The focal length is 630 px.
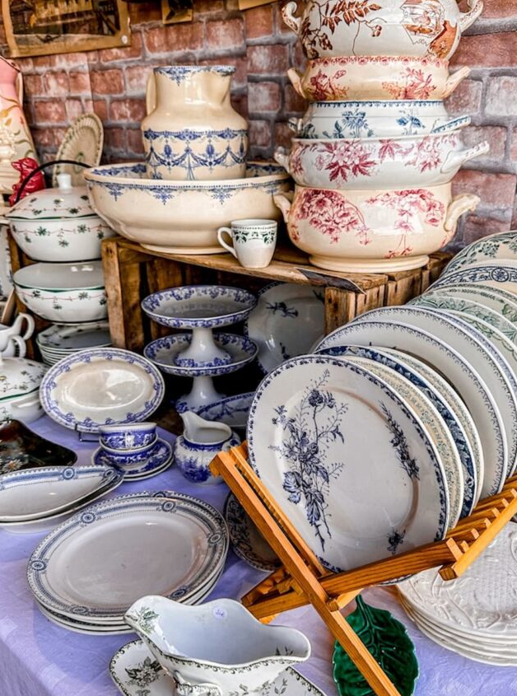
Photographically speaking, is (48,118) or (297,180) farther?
(48,118)

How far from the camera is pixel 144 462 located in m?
1.04

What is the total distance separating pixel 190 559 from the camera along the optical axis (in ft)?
2.73

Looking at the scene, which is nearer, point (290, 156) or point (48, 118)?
point (290, 156)

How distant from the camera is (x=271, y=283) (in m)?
1.27

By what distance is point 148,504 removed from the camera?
921 millimetres

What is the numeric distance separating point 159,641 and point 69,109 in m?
1.58

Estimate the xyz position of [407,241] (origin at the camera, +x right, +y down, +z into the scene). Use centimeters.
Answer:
(20, -14, 83)

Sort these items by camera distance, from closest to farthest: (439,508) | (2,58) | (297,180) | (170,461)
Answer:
1. (439,508)
2. (297,180)
3. (170,461)
4. (2,58)

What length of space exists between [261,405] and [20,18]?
168 cm

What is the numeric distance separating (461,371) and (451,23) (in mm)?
463

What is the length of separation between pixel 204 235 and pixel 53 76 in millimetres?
1099

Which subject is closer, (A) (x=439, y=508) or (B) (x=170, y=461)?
(A) (x=439, y=508)

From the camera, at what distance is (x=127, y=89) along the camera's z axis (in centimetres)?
156

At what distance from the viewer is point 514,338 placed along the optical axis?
0.72 m

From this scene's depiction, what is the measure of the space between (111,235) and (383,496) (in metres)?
0.87

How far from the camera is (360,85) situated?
0.81m

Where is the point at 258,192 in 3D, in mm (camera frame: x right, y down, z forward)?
(0, -243, 989)

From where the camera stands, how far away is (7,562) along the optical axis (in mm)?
857

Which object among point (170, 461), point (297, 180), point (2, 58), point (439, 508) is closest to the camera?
point (439, 508)

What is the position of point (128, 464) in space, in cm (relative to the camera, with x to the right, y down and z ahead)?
(-21, 19, 103)

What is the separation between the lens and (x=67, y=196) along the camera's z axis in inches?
50.6

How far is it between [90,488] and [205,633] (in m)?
0.39
